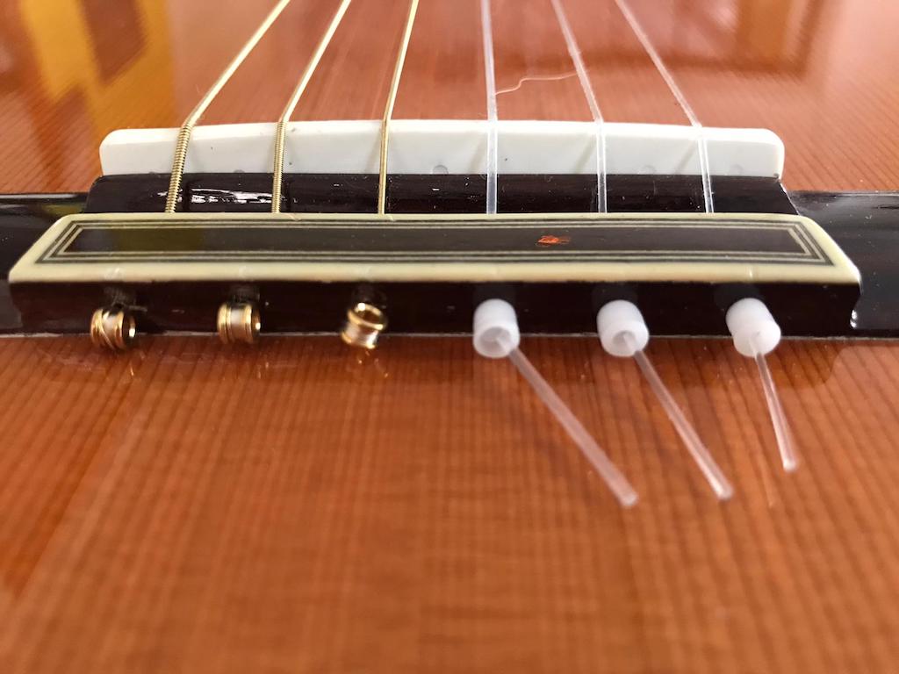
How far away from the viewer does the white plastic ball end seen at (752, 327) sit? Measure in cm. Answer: Roughly 10.3 cm from the viewpoint.
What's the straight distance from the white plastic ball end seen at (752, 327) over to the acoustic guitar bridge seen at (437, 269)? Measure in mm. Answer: About 29 mm apart.
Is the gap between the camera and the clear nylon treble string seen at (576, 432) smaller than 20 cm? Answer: yes
